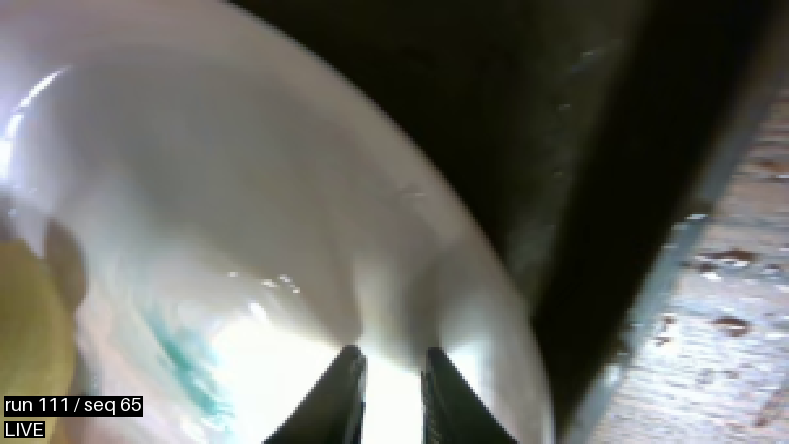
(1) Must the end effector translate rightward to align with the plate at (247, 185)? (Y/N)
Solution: N.
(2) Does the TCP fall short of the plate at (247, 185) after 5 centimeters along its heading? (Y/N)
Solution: N.
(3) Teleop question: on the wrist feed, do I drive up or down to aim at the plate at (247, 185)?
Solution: up
